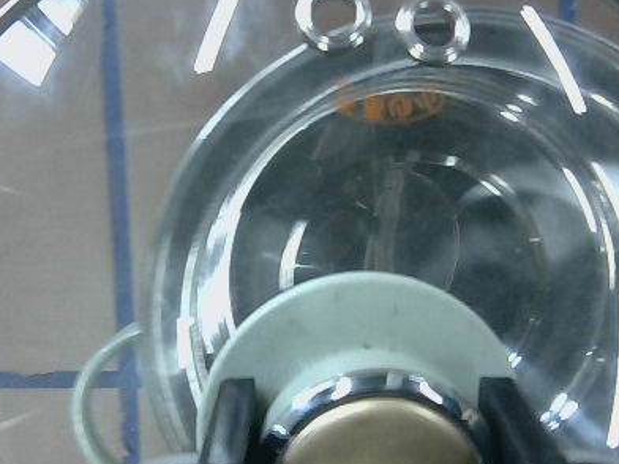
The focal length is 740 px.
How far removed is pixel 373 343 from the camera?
14.2 cm

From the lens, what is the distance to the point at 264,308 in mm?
149

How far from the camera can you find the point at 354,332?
14.3 centimetres

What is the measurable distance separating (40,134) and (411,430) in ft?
1.016

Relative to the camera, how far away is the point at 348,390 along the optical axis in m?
0.128

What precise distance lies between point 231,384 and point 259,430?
12 mm

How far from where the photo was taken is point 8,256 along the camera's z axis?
1.305ft

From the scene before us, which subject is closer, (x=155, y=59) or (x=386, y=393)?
(x=386, y=393)

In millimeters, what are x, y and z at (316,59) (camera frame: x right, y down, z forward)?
(2, -45, 194)

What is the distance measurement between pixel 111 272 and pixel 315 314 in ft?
0.913

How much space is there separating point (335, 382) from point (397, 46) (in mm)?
98

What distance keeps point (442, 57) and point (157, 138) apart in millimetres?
226

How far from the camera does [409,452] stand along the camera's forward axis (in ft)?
0.414

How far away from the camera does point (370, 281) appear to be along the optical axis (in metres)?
0.149

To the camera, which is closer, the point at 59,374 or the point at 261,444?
the point at 261,444

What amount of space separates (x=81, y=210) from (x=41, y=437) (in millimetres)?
130

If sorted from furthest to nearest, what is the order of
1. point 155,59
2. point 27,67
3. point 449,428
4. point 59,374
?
point 59,374
point 155,59
point 27,67
point 449,428

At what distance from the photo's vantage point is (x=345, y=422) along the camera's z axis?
125mm

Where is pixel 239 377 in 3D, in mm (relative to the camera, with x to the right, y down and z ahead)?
(-14, 29, 147)

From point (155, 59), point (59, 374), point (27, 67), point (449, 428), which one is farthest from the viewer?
point (59, 374)

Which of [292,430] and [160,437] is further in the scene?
[160,437]

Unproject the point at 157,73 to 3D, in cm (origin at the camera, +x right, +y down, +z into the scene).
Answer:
(-7.4, -7.7, 36.2)

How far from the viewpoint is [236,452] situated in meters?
0.124
